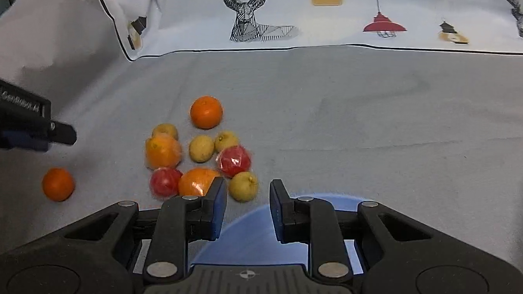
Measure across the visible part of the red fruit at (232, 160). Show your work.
Physical size: about 3.2 cm
Endpoints: (217, 167), (248, 154)
Apparent size = sqrt((248 - 217)^2 + (167 - 154)^2) = 34 px
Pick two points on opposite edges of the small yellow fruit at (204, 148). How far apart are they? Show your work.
Physical size: about 2.7 cm
Endpoints: (188, 148), (214, 148)
Apparent size = 214 - 188 = 26 px
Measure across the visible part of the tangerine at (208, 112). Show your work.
Physical size: about 3.8 cm
Endpoints: (189, 112), (223, 112)
Apparent size = 223 - 189 = 34 px
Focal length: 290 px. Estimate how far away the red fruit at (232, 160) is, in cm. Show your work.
Depth = focal length * physical size / apparent size = 290 * 3.2 / 34 = 27.3 cm
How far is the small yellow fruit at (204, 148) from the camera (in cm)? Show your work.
Depth = focal length * physical size / apparent size = 290 * 2.7 / 26 = 30.1 cm
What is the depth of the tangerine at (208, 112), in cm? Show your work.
Depth = focal length * physical size / apparent size = 290 * 3.8 / 34 = 32.4 cm
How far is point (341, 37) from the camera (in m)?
0.461
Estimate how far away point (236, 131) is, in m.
0.328
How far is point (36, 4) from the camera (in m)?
0.337
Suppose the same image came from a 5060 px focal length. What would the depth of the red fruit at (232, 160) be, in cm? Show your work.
Depth = focal length * physical size / apparent size = 5060 * 3.2 / 34 = 476.2 cm
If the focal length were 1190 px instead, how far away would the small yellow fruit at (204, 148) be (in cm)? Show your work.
Depth = focal length * physical size / apparent size = 1190 * 2.7 / 26 = 123.6 cm
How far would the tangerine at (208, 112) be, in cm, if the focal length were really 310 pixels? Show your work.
Depth = focal length * physical size / apparent size = 310 * 3.8 / 34 = 34.6 cm
